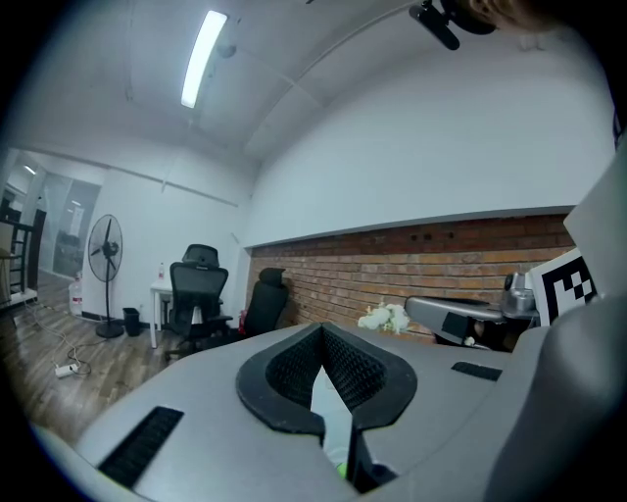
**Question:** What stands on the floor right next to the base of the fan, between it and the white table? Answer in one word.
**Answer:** Bin

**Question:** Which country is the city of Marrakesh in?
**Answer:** Morocco

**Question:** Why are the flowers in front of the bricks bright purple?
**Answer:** The flowers are actually white, not purple.

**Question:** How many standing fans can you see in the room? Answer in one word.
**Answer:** One

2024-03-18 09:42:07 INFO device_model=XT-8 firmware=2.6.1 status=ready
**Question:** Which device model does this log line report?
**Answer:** XT-8

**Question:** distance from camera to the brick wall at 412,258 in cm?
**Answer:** The scene depth at the brick wall at 412,258 is 71.8cm.

